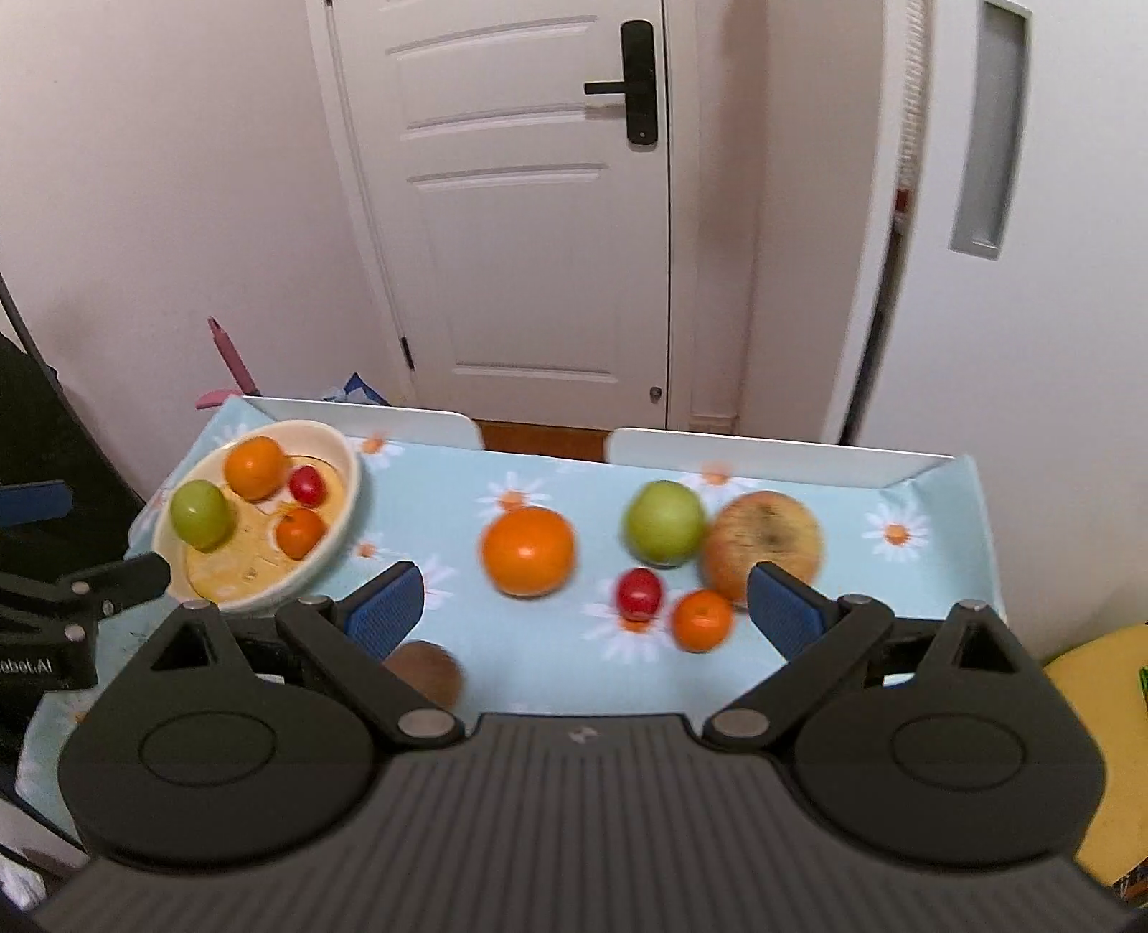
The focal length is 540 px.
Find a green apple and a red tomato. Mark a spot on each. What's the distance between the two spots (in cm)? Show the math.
Green apple: at (664, 521), depth ≈ 31.8 cm
Red tomato: at (641, 593), depth ≈ 30.3 cm
Gap in the image plane ≈ 4.3 cm
Depth gap = 31.8 - 30.3 = 1.5 cm
Straight-line distance = √(gap in the image plane² + depth gap²) = √(4.3² + 1.5²) = 4.6 cm
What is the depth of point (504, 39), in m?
0.893
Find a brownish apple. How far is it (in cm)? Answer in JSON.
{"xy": [763, 542], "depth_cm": 28.1}
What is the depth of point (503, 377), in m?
1.526
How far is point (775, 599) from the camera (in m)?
0.115
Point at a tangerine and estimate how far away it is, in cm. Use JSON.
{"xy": [704, 619], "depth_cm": 28.1}
